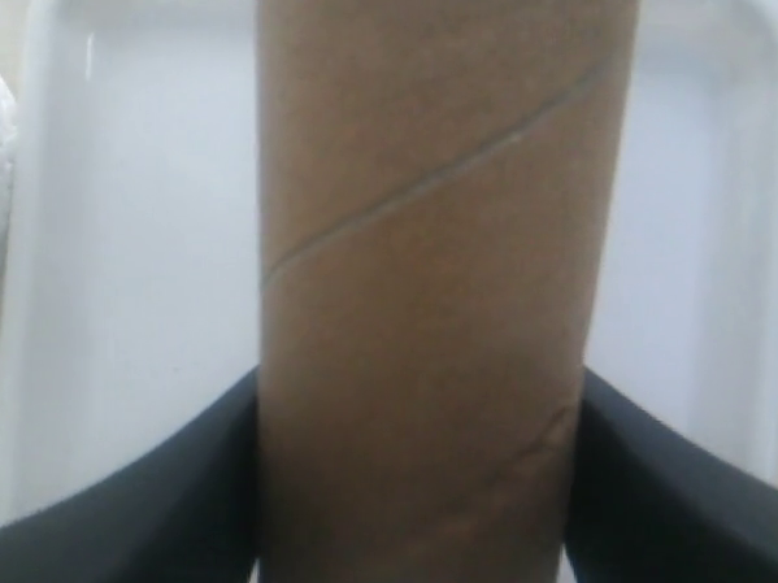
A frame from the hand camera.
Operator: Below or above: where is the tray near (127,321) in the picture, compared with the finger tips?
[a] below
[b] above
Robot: b
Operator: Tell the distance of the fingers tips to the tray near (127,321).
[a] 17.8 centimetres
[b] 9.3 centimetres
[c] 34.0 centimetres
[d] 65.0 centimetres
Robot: b
